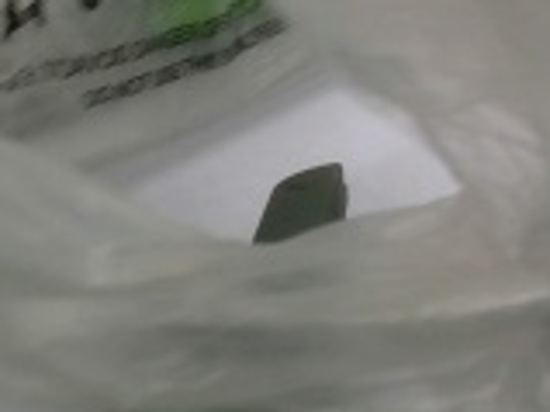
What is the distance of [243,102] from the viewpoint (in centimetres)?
16.1

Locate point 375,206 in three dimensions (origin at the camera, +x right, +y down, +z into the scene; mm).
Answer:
(21, 0, 155)

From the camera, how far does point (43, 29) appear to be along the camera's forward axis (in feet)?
0.44

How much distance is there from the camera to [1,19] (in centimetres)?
13.2

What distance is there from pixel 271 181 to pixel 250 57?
2.6 cm

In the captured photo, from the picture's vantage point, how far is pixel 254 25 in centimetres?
14.9

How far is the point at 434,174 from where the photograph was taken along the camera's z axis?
16.2 centimetres

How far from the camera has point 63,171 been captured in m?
0.13

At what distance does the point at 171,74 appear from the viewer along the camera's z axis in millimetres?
149

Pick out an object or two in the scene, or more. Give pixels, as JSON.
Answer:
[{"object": "bag", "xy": [402, 285]}]

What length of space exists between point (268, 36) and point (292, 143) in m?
0.02

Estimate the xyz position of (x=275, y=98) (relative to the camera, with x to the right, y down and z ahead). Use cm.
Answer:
(0.0, -2.3, 16.4)

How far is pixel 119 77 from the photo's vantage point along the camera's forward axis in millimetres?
144
